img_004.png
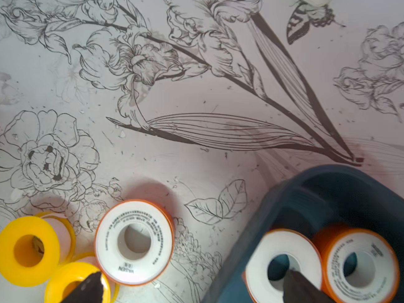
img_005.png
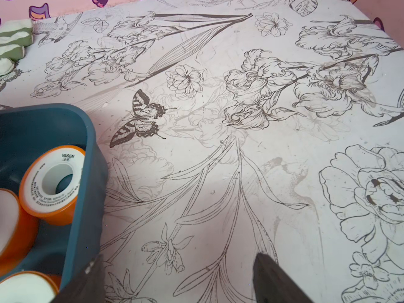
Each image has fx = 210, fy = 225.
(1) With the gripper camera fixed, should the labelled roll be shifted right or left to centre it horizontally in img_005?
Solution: right
